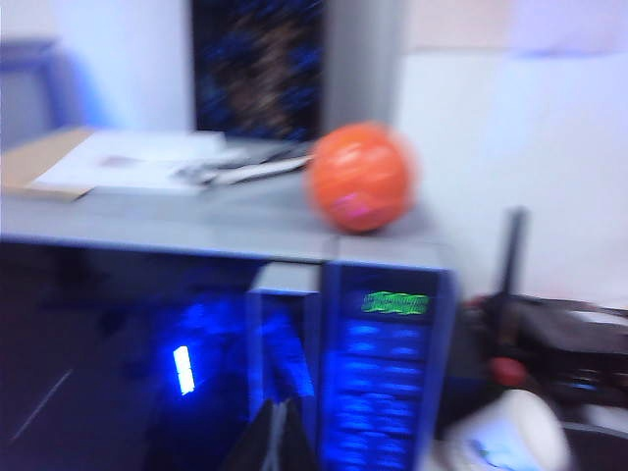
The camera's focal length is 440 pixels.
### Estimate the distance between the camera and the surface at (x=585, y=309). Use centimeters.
64.5 centimetres

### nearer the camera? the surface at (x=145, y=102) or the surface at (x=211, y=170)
the surface at (x=211, y=170)

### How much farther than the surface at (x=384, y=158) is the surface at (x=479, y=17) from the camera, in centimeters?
31.9 centimetres

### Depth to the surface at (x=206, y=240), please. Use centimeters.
29.7 centimetres

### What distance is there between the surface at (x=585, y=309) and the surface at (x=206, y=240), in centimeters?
58.4 centimetres

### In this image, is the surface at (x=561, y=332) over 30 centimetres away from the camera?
yes

